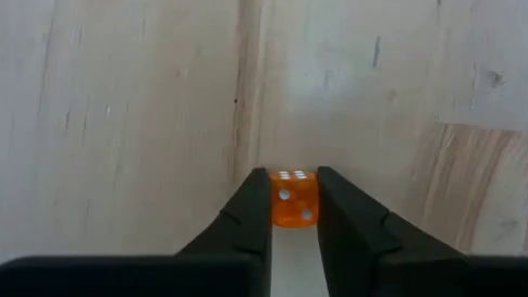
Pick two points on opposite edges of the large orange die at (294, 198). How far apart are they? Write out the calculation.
Real size ≈ 1.6 cm
Opposite edges: (294, 171), (294, 227)
Size in the image = 227 - 171 = 56 px
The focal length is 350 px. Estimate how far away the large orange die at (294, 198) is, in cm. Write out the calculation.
Distance from the camera = focal length * real size / size in the image = 350 * 1.6 / 56 = 10.0 cm
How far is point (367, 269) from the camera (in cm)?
6.3
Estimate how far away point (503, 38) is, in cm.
10.6
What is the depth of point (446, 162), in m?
0.108
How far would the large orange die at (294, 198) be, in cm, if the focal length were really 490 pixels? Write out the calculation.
Distance from the camera = focal length * real size / size in the image = 490 * 1.6 / 56 = 14.0 cm
